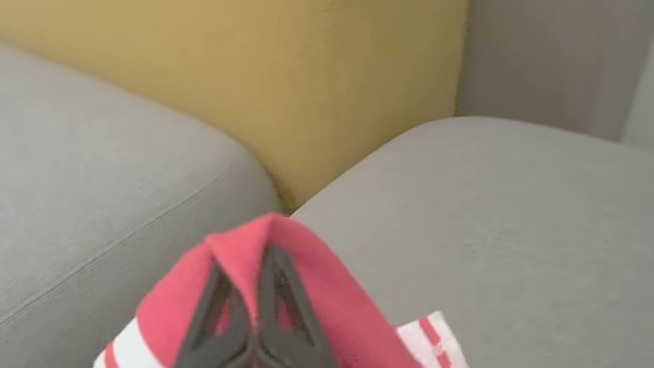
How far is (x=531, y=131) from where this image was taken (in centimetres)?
58.4

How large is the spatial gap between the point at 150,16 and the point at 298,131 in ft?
0.847

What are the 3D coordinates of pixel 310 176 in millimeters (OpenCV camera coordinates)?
(-21, -9, 691)

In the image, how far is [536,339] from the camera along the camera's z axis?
34.8cm

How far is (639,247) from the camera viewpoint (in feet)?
1.379

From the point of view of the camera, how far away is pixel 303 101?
0.636 meters

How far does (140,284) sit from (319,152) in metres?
0.261

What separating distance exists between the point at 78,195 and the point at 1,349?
168mm

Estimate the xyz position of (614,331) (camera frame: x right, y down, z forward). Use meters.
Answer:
(0.172, 0.089, 0.353)

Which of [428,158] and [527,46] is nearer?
[428,158]

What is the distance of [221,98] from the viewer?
0.699 meters

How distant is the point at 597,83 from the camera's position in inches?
29.88

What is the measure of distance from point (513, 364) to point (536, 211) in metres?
0.160

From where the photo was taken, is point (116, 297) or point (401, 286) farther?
point (116, 297)

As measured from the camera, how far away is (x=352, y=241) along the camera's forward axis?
43.7 cm

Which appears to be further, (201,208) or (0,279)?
(201,208)

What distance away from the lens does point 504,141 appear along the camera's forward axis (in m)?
0.565

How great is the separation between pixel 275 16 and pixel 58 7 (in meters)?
0.477

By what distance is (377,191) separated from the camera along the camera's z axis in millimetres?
500

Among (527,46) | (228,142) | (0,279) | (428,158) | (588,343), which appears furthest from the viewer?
(527,46)

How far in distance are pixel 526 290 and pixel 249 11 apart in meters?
0.406

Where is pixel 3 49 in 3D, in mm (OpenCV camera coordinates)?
(-567, -240, 922)

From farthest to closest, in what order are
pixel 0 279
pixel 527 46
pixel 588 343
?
pixel 527 46, pixel 0 279, pixel 588 343
